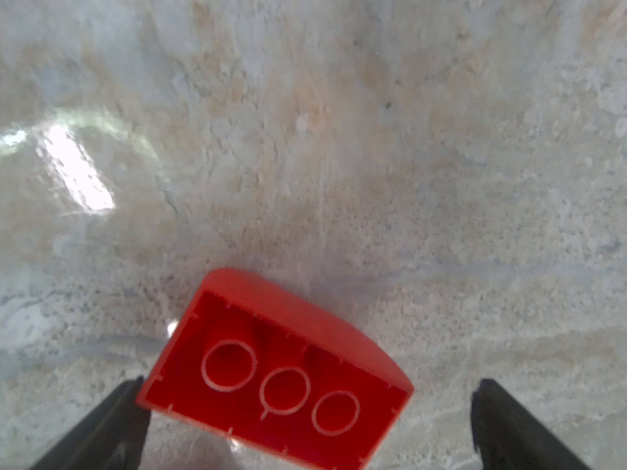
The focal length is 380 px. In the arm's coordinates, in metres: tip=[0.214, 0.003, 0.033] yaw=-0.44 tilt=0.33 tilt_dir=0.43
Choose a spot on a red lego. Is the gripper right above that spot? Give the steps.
Red lego: at (293, 370)
Spot straight below the gripper: (311, 393)
Error right in the image ≈ -0.006 m
Error up in the image ≈ 0.010 m
Image right, in the arm's axes = (cos(yaw), sin(yaw)) = (cos(-0.44), sin(-0.44)) = (0.905, -0.426)
Image up, in the arm's axes = (-sin(yaw), cos(yaw)) = (0.426, 0.905)
Move = error right * image right + error up * image up = -0.006 * (0.905, -0.426) + 0.010 * (0.426, 0.905) = (-0.001, 0.012) m
Target = tip + move = (0.214, 0.003) + (-0.001, 0.012) = (0.213, 0.015) m
Distance to move = sqrt((-0.001)^2 + 0.012^2) = 0.012 m
Lined up (within 0.02 m)? 0.012 < 0.02, so yes
